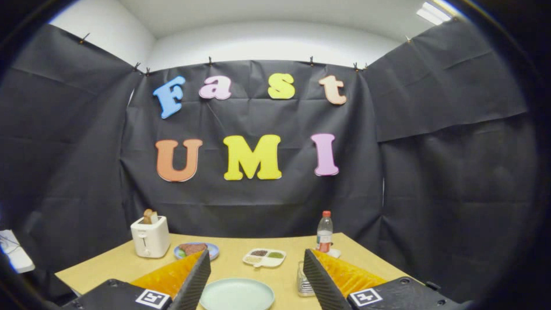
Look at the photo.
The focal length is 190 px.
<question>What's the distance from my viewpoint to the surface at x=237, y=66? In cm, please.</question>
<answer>I'd say 125.2 cm.</answer>
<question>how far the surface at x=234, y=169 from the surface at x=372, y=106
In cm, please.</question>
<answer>About 115.3 cm apart.</answer>
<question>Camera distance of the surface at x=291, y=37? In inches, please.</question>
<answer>Close to 56.0 in.</answer>
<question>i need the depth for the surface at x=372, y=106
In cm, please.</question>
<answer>Looks like 127.3 cm.</answer>
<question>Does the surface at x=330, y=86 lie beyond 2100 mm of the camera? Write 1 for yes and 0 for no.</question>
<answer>0</answer>
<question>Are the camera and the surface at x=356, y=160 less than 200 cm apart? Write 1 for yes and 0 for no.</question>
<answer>1</answer>
